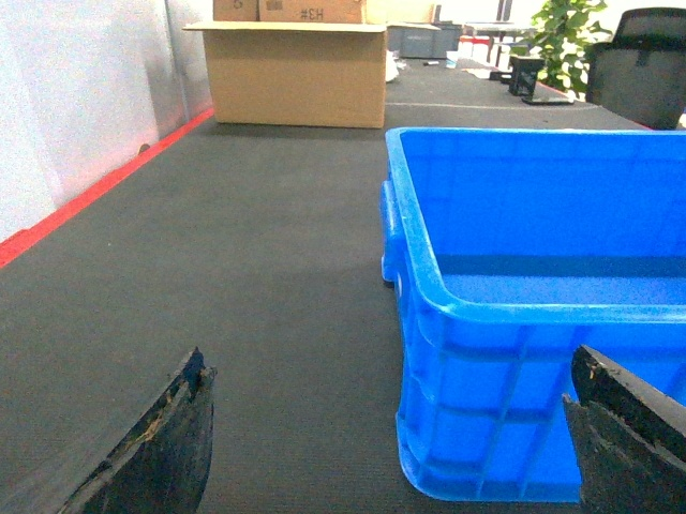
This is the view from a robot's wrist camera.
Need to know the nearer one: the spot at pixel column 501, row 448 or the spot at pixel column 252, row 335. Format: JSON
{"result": "spot at pixel column 501, row 448"}
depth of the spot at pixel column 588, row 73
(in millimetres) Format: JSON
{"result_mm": 2050}
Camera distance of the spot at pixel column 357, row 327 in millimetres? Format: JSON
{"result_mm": 447}
